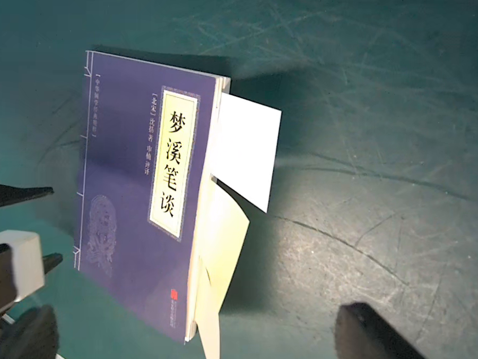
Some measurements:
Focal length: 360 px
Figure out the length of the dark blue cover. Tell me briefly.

Roughly 7.2 inches.

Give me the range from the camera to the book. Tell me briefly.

Somewhere near 10.2 inches.

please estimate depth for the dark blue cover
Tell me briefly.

Depth: 11.1 inches.

